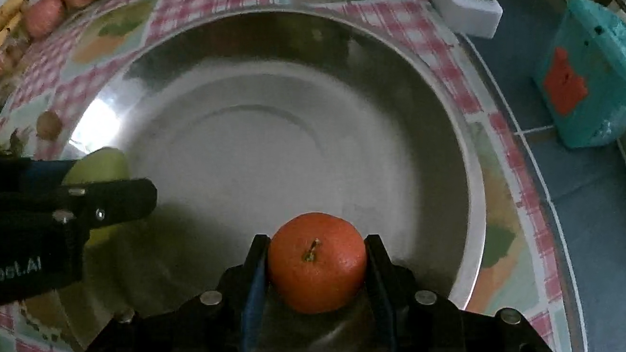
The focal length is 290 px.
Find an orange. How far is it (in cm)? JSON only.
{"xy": [316, 254], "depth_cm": 9.6}
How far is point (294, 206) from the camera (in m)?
0.14
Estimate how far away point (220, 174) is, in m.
0.15
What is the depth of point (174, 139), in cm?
16.5
